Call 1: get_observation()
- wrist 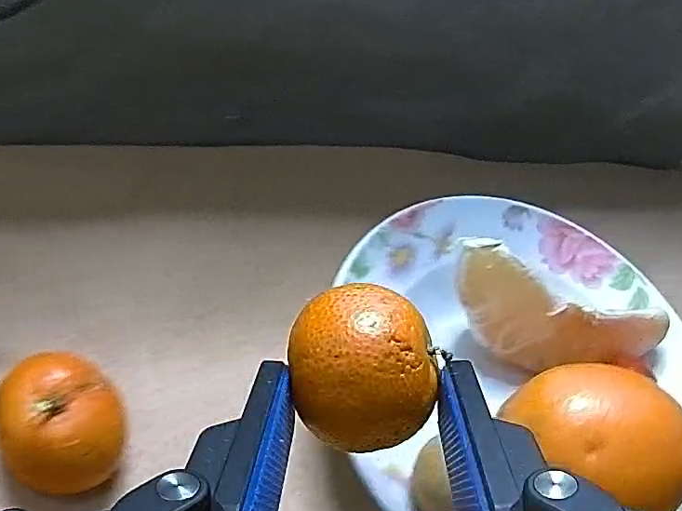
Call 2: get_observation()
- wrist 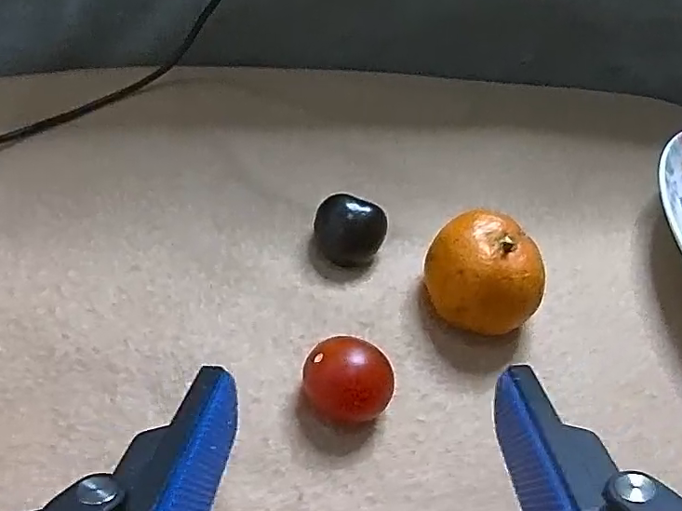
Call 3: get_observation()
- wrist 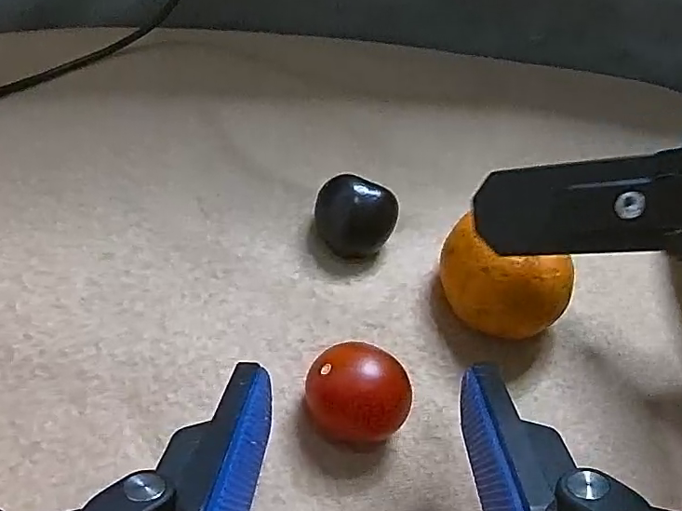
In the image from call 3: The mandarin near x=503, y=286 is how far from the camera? It's roughly 15.0 cm from the lens.
